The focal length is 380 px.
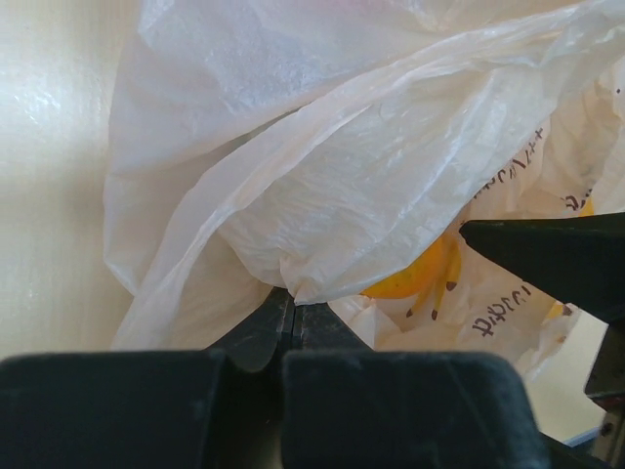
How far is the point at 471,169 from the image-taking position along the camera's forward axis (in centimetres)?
13.1

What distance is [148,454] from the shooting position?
0.093 ft

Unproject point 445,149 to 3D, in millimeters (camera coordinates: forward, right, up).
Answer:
(128, 44, 31)

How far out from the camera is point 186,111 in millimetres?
143

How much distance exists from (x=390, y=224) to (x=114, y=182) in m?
0.106

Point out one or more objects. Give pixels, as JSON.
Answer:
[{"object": "yellow banana-like fruit", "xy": [415, 278]}]

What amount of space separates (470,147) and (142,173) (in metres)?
0.122

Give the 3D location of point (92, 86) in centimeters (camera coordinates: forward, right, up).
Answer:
(14.3, -8.5, 5.8)

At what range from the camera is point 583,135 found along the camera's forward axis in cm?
19.4

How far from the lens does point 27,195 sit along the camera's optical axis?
0.140 meters

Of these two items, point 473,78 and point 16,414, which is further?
point 473,78

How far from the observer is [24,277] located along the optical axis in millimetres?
143

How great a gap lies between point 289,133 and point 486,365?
0.106 m

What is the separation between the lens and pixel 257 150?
0.128m

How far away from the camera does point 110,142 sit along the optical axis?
14.6 cm

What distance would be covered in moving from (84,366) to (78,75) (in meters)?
0.147

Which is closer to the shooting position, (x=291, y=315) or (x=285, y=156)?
(x=291, y=315)
